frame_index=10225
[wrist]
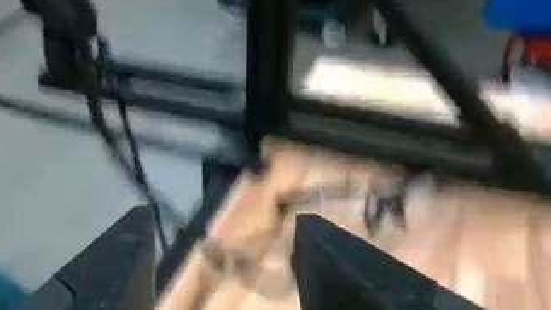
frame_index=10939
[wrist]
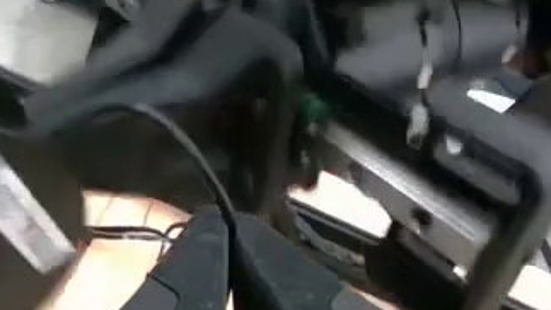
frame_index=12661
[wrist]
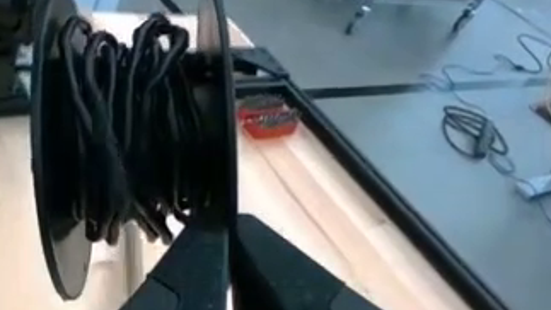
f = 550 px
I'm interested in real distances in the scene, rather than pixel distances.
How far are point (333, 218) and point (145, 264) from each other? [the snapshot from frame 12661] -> 8.6 inches.
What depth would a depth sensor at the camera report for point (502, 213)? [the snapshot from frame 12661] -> 94.3 inches.
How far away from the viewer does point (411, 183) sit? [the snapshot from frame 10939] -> 5.4 inches.
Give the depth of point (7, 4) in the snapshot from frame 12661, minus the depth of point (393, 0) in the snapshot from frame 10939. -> 8.6 inches.
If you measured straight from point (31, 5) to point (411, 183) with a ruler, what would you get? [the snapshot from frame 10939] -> 96.8 inches.
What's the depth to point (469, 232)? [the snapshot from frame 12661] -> 86.5 inches.
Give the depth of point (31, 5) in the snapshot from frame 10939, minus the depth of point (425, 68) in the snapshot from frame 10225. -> 70.1 inches.
